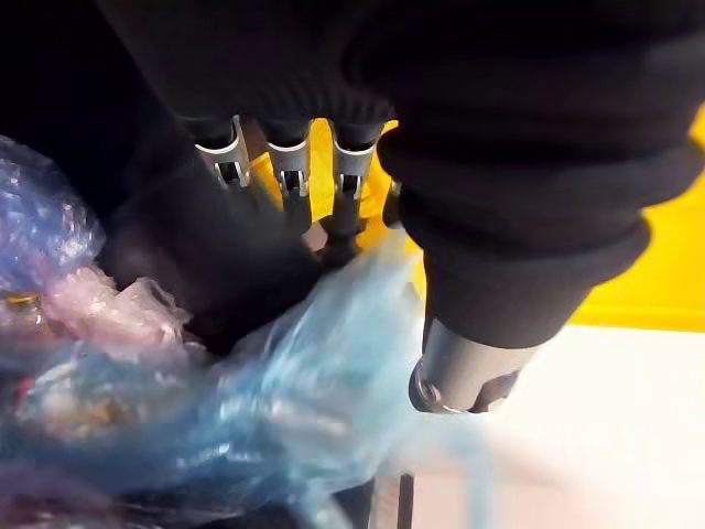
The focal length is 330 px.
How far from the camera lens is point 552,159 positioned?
0.224 feet

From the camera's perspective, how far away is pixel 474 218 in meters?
0.081

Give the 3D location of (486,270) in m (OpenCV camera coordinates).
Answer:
(0.032, -0.001, 0.086)

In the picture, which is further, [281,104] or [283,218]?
[283,218]

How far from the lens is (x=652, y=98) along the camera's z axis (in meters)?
0.058

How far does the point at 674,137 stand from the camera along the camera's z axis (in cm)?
6.4

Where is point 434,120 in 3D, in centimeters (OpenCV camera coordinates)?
(1.6, -3.4, 7.4)

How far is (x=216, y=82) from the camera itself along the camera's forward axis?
0.064 meters

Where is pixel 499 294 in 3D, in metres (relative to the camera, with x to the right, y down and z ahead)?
(0.039, 0.006, 0.094)

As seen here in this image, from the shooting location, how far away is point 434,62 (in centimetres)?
6.6

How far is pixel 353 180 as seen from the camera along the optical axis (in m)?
0.159

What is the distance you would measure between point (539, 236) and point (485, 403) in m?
0.095

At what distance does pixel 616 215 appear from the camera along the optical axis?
2.83 inches

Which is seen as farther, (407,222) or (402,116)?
(407,222)

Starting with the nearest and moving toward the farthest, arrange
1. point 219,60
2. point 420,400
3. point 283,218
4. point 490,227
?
1. point 219,60
2. point 490,227
3. point 420,400
4. point 283,218

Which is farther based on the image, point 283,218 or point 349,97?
point 283,218

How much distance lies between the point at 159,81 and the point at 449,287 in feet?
0.290

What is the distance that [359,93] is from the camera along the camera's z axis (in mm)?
66

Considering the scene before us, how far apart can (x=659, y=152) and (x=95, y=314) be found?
0.276m

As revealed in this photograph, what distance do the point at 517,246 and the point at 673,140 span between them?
0.034 meters

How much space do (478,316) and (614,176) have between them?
5.3cm

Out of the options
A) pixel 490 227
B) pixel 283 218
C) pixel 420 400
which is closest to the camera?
pixel 490 227

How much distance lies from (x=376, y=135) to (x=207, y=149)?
0.203 feet
